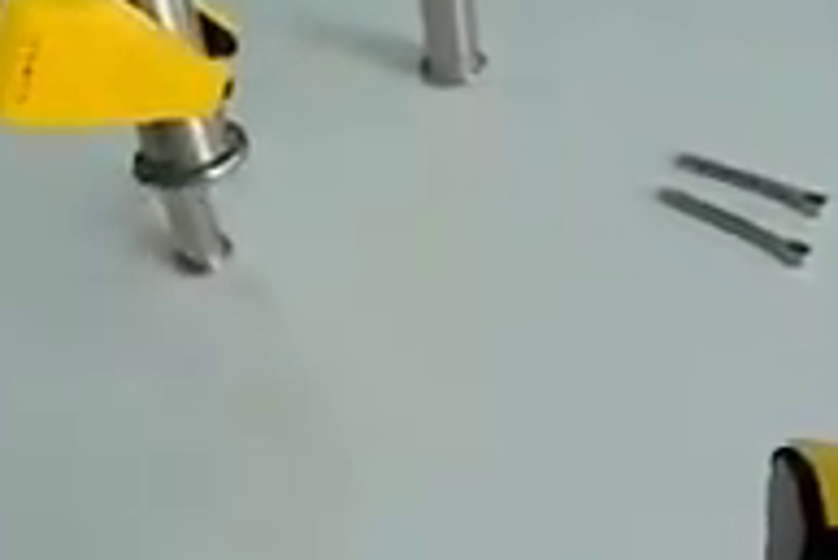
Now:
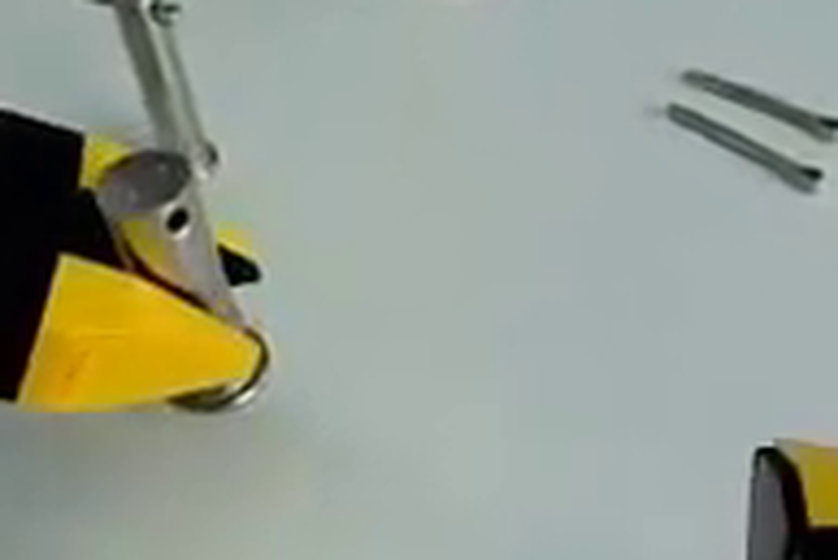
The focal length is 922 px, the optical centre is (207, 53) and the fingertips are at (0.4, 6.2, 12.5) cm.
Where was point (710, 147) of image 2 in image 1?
[701, 227]
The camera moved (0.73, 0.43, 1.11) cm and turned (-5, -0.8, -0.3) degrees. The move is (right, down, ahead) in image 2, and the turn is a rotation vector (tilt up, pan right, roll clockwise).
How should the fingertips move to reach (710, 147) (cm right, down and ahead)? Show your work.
Match in image 1: (701, 227)
Lens distortion: too large to triangulate
Depth by eye ≈ 23.0 cm
Right of the camera ≈ 14.0 cm
Down from the camera ≈ 2.6 cm
Offset = (right, down, depth) − fingertips = (14.0, 2.6, 23.0) − (0.4, 6.2, 12.5) = (13.6, -3.6, 10.5) cm
Would the fingertips close on that exact spot? no
